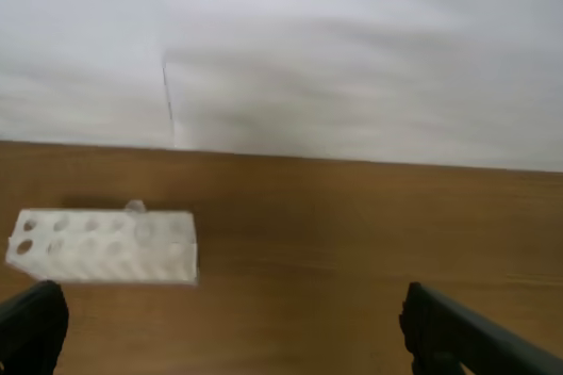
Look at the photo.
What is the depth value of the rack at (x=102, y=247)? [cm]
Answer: That's 35.5 cm.
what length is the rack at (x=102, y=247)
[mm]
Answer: That's around 191 mm.
